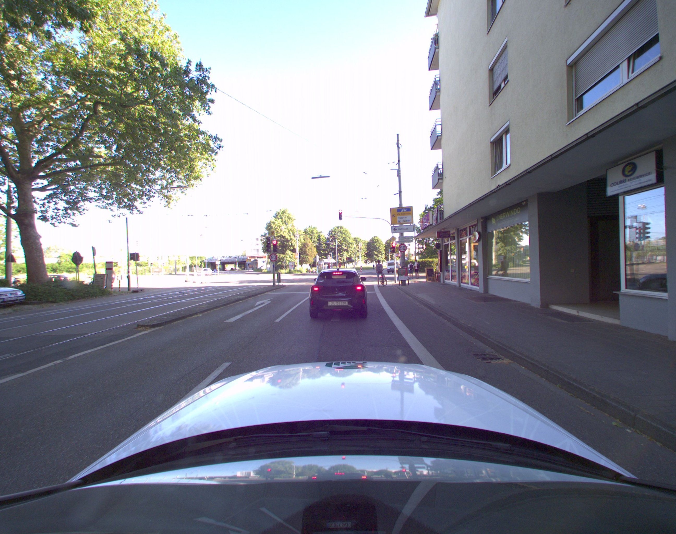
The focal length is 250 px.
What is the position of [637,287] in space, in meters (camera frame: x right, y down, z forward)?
(5.68, 0.43, 4.88)

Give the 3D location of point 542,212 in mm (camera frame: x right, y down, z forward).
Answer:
(5533, -1464, 7022)

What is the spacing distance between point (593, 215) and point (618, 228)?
9.17 ft

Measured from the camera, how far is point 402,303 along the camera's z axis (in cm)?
975

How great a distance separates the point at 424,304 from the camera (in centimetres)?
922

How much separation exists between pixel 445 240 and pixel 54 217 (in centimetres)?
2675

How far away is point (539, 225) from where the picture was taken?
7036mm

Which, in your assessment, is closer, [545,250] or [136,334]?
[136,334]

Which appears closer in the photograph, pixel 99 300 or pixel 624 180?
pixel 624 180

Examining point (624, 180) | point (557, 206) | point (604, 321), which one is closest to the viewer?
point (624, 180)

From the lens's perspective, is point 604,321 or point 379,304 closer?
point 604,321

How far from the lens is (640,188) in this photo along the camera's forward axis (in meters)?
4.50

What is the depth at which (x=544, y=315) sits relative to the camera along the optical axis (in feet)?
20.3

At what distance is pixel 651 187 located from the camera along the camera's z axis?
4.40 m

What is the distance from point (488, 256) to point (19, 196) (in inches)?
980

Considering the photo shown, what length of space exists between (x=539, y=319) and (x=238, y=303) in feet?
32.4

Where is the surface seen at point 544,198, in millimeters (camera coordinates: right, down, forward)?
(5582, -1842, 7009)

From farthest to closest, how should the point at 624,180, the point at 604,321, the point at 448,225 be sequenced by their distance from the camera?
1. the point at 448,225
2. the point at 604,321
3. the point at 624,180

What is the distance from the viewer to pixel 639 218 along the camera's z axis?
4568 mm

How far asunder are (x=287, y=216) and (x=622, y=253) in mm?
58303

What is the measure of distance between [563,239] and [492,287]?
357 centimetres

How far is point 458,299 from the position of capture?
9.10m

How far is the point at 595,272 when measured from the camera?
7.10 meters
